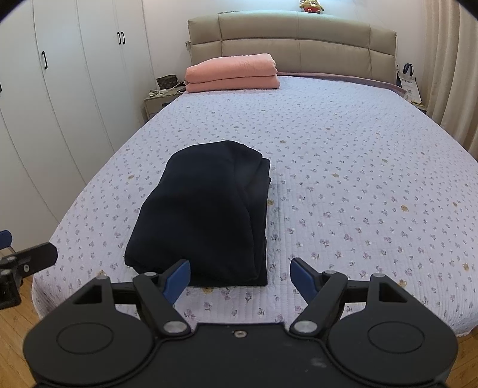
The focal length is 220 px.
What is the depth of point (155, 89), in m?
1.90
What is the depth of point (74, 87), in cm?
92.9
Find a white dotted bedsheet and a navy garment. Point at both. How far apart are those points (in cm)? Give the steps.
White dotted bedsheet: at (372, 189), depth: about 54.9 cm
Navy garment: at (203, 214), depth: about 42.2 cm
Offset across the image: about 45.1 cm
Depth offset = 54.9 - 42.2 = 12.7 cm
Total distance = sqrt(offset across the image^2 + depth offset^2) = sqrt(45.1^2 + 12.7^2) = 46.9 cm
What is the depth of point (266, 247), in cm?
43.7
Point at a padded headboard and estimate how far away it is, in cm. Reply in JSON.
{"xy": [302, 42], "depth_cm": 143.4}
